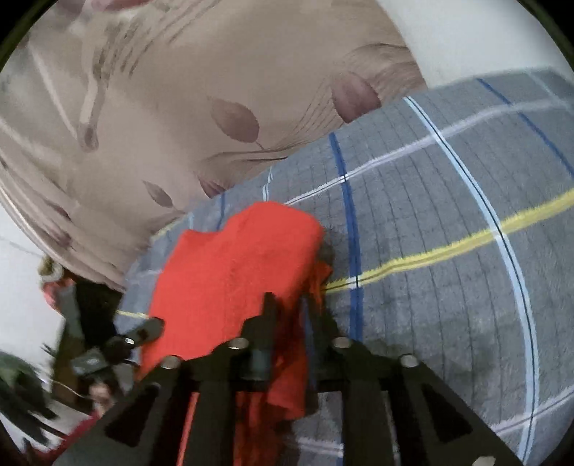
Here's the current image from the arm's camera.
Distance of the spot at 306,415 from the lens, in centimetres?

10.4

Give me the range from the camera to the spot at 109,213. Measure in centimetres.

47.5

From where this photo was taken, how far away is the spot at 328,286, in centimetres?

15.5

